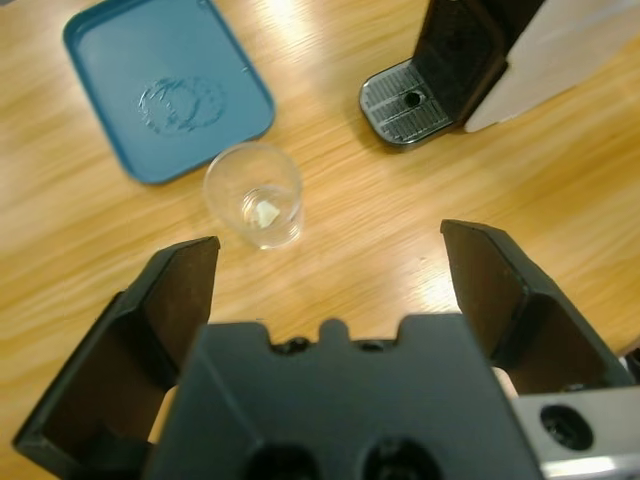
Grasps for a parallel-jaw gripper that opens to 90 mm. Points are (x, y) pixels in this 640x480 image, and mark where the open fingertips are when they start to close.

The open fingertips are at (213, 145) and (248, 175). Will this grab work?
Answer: Yes

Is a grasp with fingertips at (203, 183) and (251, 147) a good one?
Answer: No

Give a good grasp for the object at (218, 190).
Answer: [[214, 155], [242, 173]]

